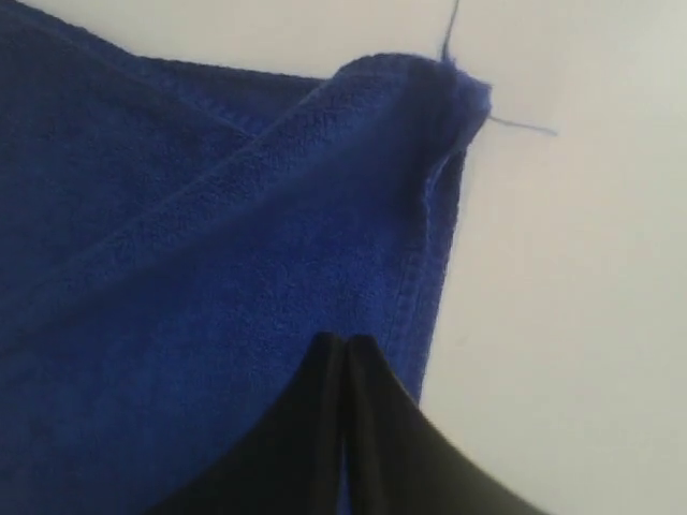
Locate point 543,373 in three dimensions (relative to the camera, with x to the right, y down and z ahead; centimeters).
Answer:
(6.0, 4.2, 15.9)

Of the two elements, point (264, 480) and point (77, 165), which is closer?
point (264, 480)

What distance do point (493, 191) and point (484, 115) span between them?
0.02 metres

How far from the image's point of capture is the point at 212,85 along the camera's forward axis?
0.18m

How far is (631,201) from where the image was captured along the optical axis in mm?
160

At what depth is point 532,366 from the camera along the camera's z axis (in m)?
0.16

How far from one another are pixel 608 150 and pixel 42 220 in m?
0.19

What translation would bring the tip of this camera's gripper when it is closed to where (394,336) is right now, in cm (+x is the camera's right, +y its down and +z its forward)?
(1.6, 0.0, 4.0)

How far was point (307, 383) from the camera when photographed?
9.2 centimetres

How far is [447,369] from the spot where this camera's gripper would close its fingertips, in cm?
5.5

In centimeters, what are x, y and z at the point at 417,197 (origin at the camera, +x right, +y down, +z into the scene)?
(2.4, -1.1, 16.8)

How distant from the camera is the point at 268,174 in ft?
0.55

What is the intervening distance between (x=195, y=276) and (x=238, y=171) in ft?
0.12

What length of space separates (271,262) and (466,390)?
7.3 centimetres

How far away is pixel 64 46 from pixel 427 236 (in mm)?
147

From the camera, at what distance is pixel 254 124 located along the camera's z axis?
0.18m

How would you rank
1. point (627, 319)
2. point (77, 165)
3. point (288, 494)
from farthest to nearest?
1. point (77, 165)
2. point (627, 319)
3. point (288, 494)

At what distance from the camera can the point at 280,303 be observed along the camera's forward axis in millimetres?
170

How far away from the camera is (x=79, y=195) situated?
18.5 cm

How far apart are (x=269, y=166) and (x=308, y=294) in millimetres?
42

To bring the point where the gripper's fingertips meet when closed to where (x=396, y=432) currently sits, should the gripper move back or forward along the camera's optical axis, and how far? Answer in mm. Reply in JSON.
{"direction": "back", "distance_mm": 42}

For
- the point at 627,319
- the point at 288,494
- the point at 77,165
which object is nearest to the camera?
the point at 288,494

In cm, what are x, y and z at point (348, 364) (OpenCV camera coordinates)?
(0.1, 2.5, 10.0)

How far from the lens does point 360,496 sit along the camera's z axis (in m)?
0.07

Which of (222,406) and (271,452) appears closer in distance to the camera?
(271,452)

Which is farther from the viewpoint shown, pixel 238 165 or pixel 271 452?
pixel 238 165

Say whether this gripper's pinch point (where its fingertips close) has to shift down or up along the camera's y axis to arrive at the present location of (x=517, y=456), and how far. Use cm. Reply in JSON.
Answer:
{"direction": "down", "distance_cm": 3.5}
